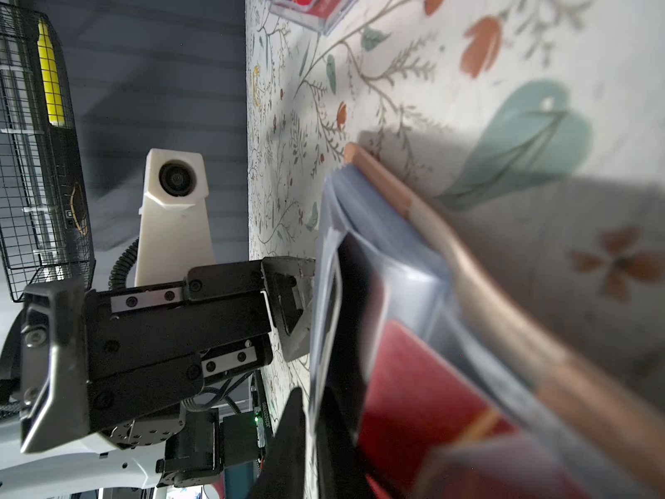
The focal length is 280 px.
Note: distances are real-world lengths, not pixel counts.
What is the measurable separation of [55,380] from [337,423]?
8.6cm

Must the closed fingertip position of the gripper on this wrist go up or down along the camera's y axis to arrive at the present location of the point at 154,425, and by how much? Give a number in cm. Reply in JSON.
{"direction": "down", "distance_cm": 9.3}

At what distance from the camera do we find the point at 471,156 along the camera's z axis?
69 millimetres

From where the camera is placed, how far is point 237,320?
17.9 centimetres

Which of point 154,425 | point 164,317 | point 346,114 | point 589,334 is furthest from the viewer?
point 154,425

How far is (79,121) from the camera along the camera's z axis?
472 millimetres

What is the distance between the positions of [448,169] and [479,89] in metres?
0.018

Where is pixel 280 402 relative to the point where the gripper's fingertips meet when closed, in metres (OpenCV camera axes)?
(-0.053, 0.116, 0.227)

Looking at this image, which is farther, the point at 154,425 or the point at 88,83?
the point at 88,83

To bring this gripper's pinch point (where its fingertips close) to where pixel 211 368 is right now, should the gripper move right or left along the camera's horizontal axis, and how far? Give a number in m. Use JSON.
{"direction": "left", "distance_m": 0.067}

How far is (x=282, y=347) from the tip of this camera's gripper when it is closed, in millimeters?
88

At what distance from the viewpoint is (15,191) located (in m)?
0.446

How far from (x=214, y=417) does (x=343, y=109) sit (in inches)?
17.57

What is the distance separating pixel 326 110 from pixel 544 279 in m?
0.131

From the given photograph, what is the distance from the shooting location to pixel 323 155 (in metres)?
0.162

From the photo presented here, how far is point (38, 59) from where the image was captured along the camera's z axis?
42.3 cm

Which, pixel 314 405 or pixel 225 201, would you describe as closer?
pixel 314 405

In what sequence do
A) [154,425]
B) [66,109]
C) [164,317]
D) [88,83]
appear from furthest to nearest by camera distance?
[88,83]
[66,109]
[154,425]
[164,317]

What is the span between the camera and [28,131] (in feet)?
1.410

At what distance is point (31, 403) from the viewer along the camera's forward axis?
0.103m

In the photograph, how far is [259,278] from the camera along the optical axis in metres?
0.193

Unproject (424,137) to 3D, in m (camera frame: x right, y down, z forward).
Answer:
(0.026, -0.031, 0.084)

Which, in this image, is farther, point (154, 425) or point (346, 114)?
point (154, 425)

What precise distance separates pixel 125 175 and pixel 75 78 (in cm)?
16.7

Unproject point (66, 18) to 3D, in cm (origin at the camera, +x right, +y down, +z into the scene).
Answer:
(-45.0, -36.6, 43.0)

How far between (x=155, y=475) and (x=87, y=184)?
1.595ft

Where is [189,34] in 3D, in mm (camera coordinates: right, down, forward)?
(-271, -380, 499)
